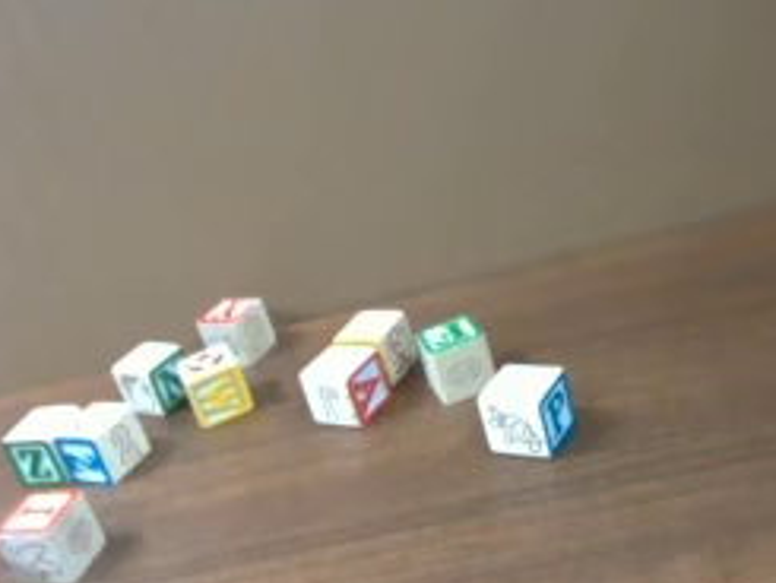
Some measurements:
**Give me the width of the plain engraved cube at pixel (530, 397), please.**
~4.2cm.

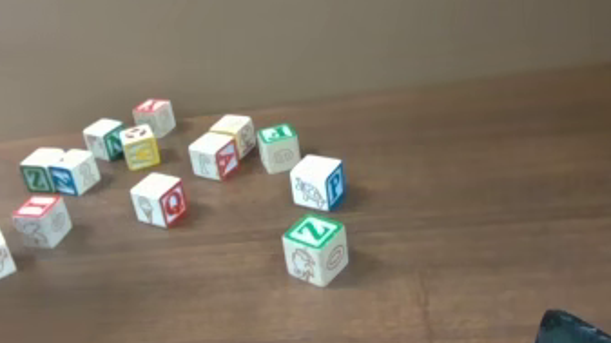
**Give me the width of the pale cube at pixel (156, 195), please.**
~4.2cm.

